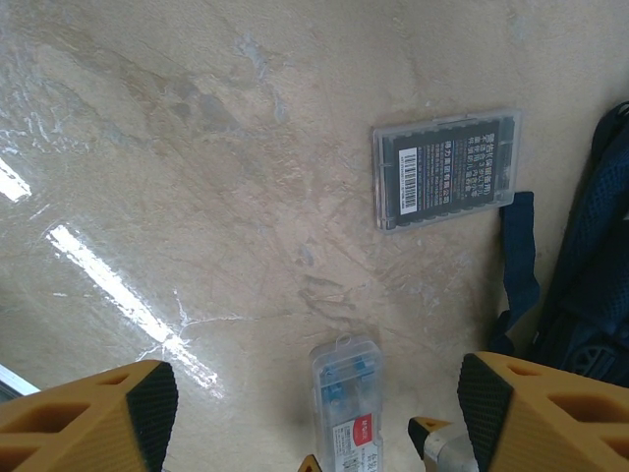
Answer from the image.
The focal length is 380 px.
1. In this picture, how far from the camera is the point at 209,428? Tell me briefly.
About 8.6 inches from the camera.
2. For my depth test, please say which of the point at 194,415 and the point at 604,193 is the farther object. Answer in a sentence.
That's the point at 604,193.
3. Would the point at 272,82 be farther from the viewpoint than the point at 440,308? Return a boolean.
false
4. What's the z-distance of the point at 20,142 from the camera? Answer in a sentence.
The camera is 5.7 inches from the point at 20,142.
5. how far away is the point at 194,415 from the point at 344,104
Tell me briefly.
About 7.3 inches, straight-line.
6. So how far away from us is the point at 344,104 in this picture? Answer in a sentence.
I'd say 7.2 inches.
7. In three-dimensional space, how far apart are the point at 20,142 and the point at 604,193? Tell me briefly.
Roughly 12.6 inches in a straight line.
